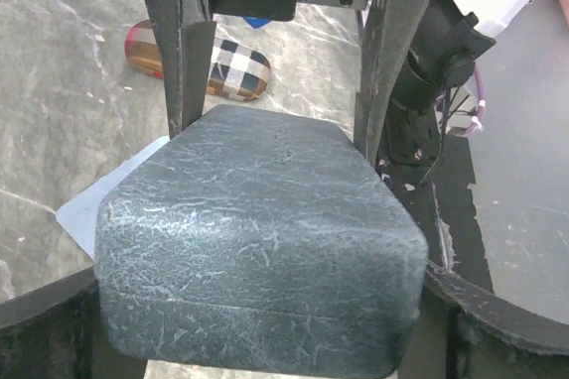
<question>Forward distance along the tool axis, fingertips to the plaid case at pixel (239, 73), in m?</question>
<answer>0.312 metres.</answer>
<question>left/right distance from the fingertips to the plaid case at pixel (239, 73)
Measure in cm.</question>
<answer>Left 5.1 centimetres.</answer>
